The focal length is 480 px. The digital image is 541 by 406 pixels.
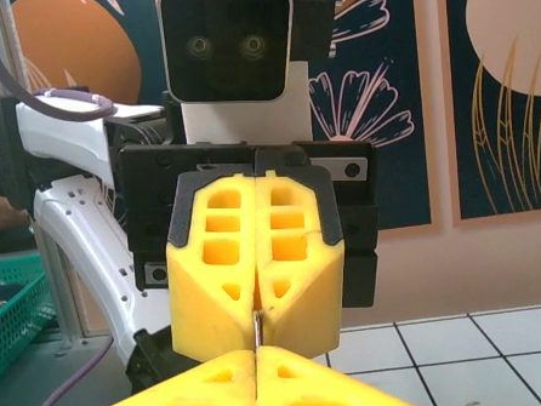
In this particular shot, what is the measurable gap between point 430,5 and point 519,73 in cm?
15.7

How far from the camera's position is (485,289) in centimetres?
74.2

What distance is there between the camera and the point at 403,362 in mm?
585

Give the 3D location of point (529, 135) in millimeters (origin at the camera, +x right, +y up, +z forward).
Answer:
(367, 97, 695)

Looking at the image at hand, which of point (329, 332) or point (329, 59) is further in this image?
point (329, 59)

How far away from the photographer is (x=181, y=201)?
0.499 feet

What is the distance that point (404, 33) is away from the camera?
664 millimetres

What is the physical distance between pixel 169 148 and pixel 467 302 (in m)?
0.680

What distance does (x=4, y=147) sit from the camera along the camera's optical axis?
0.454 meters

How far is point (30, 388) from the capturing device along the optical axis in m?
0.633

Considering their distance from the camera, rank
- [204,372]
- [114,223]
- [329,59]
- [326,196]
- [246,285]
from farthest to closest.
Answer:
[329,59]
[114,223]
[326,196]
[246,285]
[204,372]

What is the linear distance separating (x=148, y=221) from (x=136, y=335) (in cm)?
25.1

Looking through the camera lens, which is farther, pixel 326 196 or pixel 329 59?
pixel 329 59

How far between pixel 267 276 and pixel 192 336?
1.05 inches

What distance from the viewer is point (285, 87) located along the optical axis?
174 mm

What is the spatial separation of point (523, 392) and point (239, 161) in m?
0.471

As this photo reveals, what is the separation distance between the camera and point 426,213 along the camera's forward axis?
2.369 ft

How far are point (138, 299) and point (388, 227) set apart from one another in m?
0.426

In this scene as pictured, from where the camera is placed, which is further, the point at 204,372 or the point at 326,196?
the point at 326,196

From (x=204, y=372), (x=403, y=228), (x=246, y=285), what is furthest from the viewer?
(x=403, y=228)

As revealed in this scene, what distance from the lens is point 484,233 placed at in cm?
72.7

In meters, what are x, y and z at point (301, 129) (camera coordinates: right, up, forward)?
(0.013, 0.031, 0.203)

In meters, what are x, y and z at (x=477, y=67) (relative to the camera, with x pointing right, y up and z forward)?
(0.286, 0.188, 0.674)
